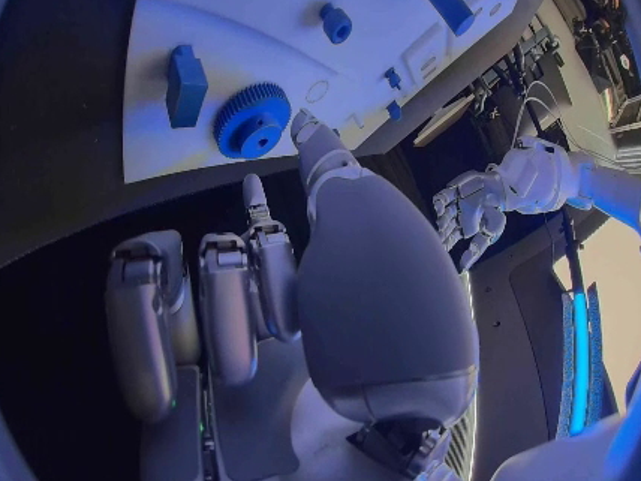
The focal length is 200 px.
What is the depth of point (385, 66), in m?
0.189
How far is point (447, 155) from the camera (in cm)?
220.1
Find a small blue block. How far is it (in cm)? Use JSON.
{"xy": [187, 78], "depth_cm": 6.6}
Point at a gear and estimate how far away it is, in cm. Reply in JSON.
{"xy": [249, 125], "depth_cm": 12.9}
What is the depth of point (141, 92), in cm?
7.4
